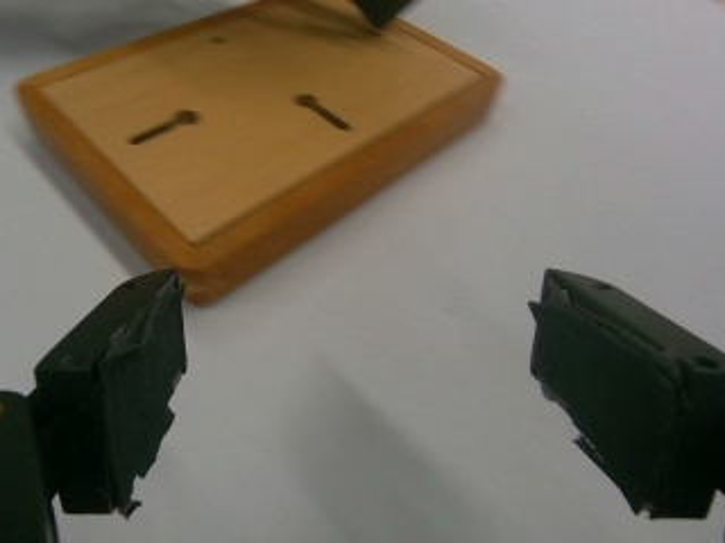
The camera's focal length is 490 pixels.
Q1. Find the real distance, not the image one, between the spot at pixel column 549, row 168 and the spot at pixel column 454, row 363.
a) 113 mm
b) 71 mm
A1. a)

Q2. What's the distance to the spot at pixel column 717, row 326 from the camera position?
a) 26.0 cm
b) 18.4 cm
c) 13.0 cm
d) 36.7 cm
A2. b)

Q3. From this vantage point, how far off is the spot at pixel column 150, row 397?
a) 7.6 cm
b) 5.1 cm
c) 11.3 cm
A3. a)

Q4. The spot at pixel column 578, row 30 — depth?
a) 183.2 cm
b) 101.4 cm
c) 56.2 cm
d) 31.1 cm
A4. d)

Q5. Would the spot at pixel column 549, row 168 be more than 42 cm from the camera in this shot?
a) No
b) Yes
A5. a)

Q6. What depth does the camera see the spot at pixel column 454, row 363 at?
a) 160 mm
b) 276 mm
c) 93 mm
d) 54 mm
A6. a)

